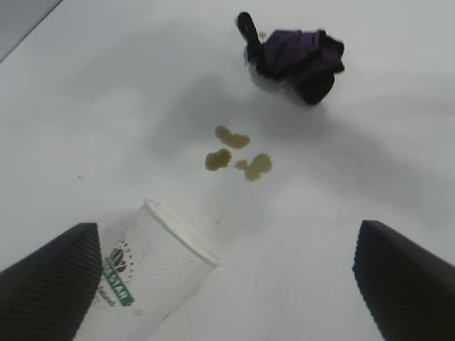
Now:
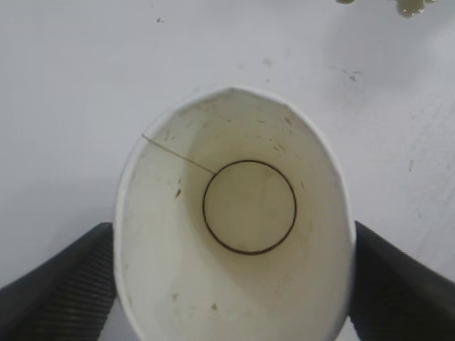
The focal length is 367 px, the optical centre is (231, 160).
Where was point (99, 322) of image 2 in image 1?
on the gripper
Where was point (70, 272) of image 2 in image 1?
on the gripper
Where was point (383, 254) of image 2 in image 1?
on the gripper
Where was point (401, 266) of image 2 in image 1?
on the gripper
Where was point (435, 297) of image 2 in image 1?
on the gripper
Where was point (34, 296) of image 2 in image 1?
on the gripper
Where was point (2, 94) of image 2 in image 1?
out of view
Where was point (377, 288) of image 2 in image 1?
on the gripper
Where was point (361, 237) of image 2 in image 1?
on the gripper
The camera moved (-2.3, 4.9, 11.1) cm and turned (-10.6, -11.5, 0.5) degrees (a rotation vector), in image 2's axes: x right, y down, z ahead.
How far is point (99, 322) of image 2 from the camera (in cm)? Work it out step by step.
Match in image 1: it moves with the camera, so can't triangulate
Estimated depth ≈ 10.7 cm
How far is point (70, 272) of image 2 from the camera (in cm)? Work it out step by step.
Match in image 1: it moves with the camera, so can't triangulate
Estimated depth ≈ 8.8 cm
